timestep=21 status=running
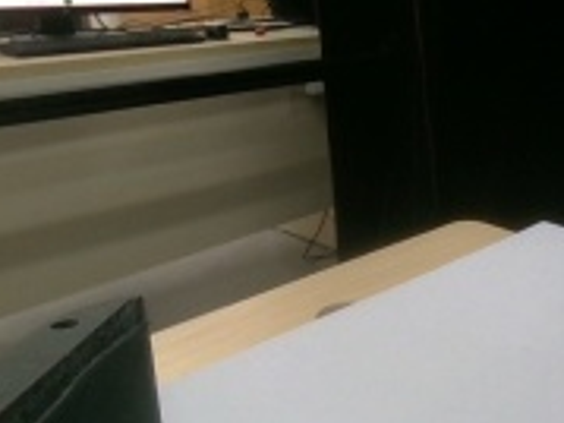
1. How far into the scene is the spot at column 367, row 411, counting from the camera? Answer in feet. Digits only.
1.3
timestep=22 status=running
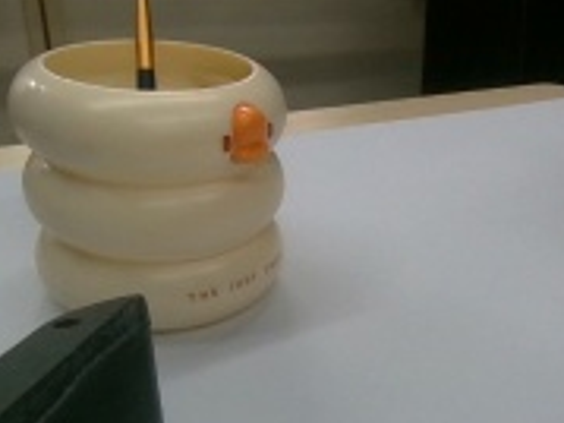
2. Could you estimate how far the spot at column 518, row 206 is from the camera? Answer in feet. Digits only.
1.4
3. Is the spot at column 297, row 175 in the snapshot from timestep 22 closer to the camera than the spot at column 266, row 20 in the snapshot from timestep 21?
yes
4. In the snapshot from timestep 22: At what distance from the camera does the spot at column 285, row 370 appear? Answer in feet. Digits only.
0.9
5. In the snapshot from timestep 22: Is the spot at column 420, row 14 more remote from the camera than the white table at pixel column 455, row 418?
yes
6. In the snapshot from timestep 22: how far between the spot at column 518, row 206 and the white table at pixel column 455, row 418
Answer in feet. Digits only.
0.7
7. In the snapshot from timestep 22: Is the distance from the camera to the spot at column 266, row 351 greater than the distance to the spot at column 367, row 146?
no
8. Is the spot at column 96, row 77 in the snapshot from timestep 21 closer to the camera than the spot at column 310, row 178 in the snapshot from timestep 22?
no
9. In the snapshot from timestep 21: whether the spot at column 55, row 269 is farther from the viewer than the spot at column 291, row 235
no
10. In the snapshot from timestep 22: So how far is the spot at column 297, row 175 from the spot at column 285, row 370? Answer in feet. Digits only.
0.6
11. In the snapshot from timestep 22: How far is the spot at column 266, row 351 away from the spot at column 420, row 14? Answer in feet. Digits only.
6.0
